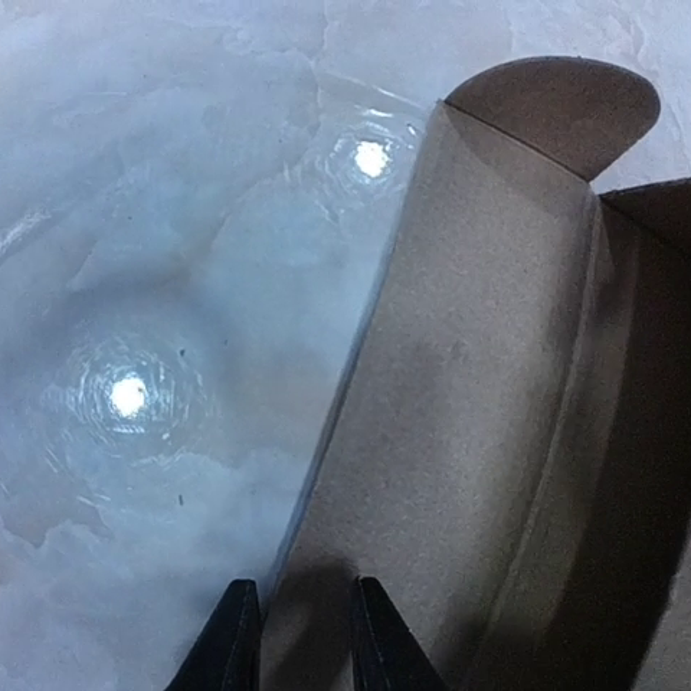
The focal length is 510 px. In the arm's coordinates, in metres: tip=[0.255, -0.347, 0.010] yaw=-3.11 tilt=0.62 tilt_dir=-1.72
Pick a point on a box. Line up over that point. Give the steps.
Box: pixel (514, 449)
Where the gripper would land: (301, 594)
Offset right in the image: about 0.048 m
Offset up in the image: about 0.028 m
Image right, in the arm's axes = (cos(yaw), sin(yaw)) = (cos(-3.11), sin(-3.11)) = (-1.000, -0.032)
Image up, in the arm's axes = (-sin(yaw), cos(yaw)) = (0.032, -1.000)
Move = offset right * image right + offset up * image up = 0.048 * (-1.000, -0.032) + 0.028 * (0.032, -1.000) = (-0.047, -0.030) m
Target = tip + move = (0.255, -0.347) + (-0.047, -0.030) = (0.208, -0.377) m
Distance to move = sqrt((-0.047)^2 + (-0.030)^2) = 0.056 m
Lined up already (within 0.02 m)? 0.056 >= 0.02, so no
